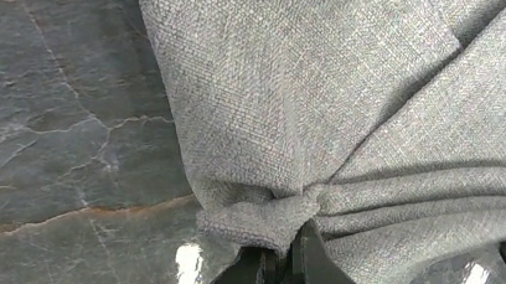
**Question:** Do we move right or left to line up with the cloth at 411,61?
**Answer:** right

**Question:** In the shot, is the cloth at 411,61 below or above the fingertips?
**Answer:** above

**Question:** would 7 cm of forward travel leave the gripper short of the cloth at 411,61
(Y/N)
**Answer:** N

